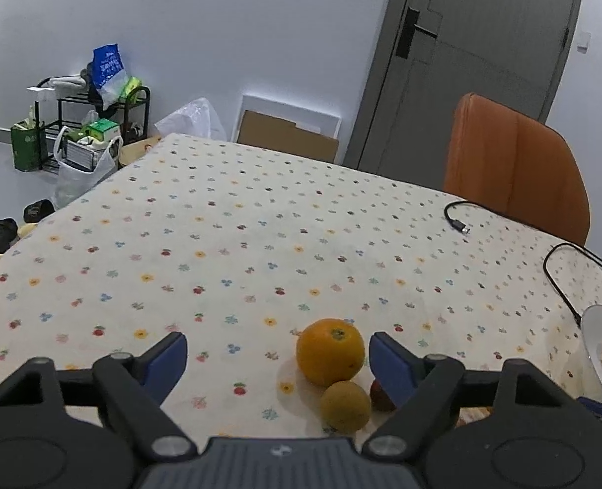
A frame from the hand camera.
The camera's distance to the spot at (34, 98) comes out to one hundred forty-one centimetres.
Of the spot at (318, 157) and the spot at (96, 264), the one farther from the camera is the spot at (318, 157).
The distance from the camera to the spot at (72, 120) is one hundred sixty-eight centimetres.
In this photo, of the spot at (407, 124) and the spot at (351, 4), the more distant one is the spot at (407, 124).
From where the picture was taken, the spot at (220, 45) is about one hundred forty-nine centimetres away.
